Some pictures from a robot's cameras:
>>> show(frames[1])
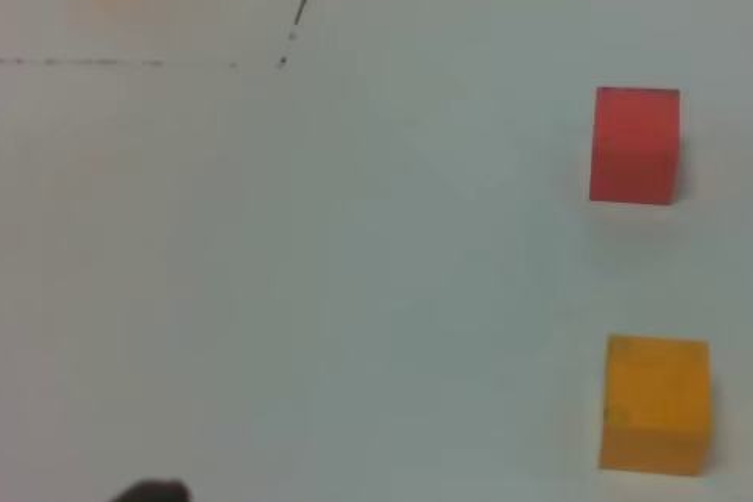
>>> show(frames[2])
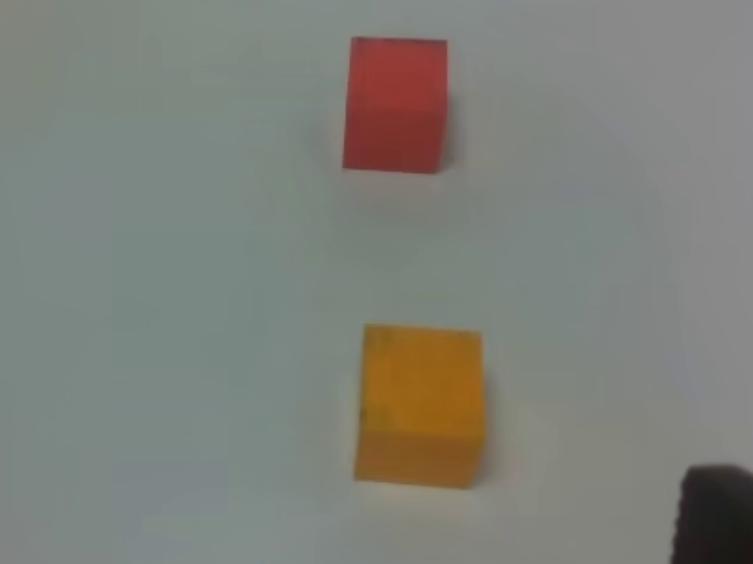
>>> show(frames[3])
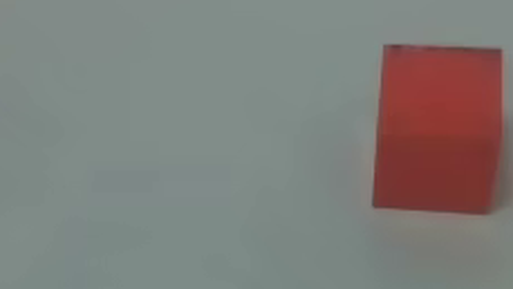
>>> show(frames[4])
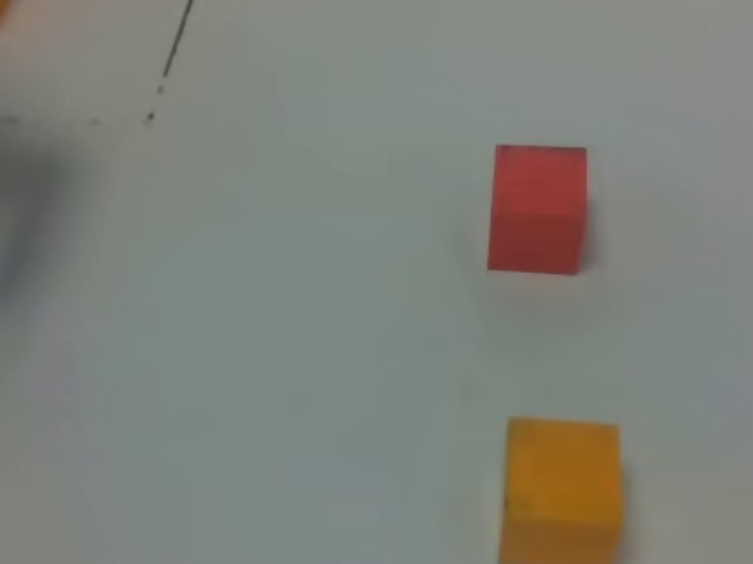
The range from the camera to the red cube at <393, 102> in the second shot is 43.8 cm.
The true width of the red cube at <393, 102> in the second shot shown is 4.0 cm.
